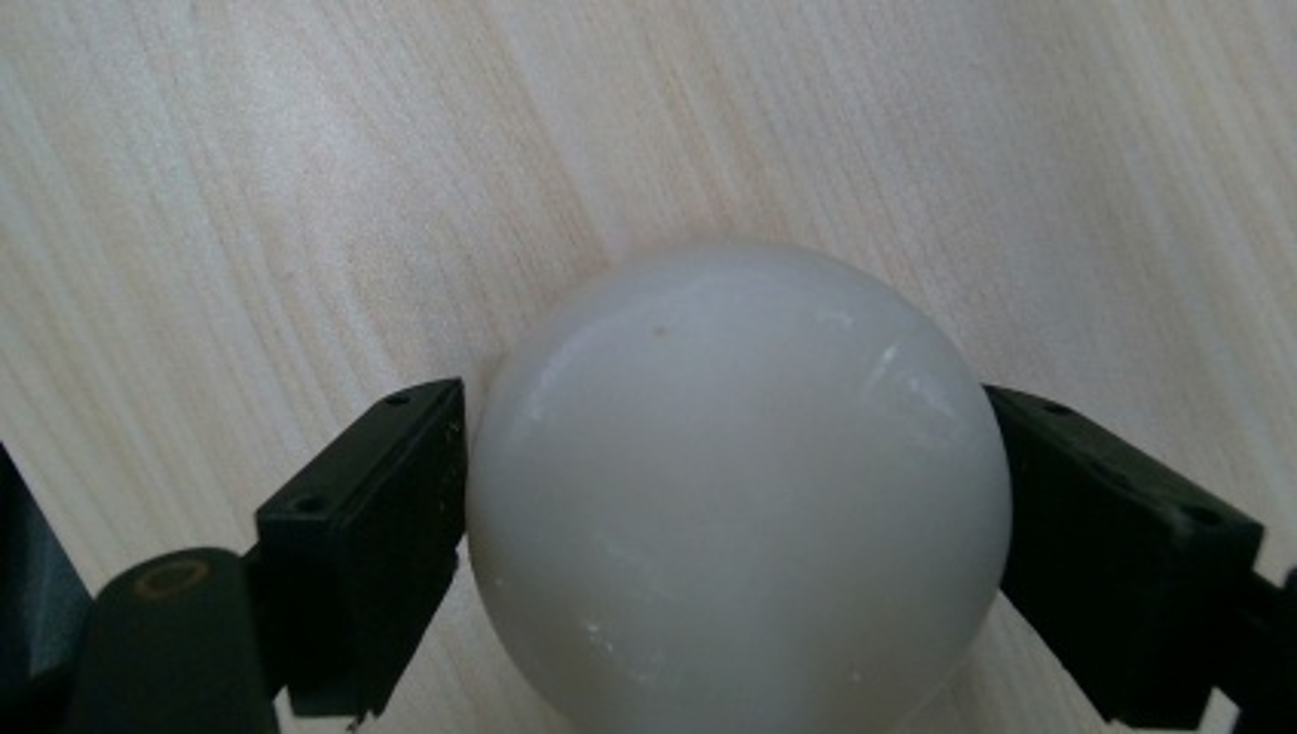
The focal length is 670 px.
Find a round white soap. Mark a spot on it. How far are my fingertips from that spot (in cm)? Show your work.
Where the fingertips would meet: pixel (700, 405), depth ≈ 11.2 cm
Round white soap: pixel (741, 481), depth ≈ 6.5 cm
Ahead = object depth - fingertip depth = 6.5 - 11.2 = -4.7 cm
Right of the fingertips ≈ 0.0 cm
Down from the fingertips ≈ 0.5 cm
Straight-line distance = sqrt(ahead^2 + right^2 + down^2) = sqrt((-4.7)^2 + 0.0^2 + 0.5^2) = 4.7 cm
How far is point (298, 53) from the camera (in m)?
0.104
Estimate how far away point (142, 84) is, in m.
0.105
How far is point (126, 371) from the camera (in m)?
0.110
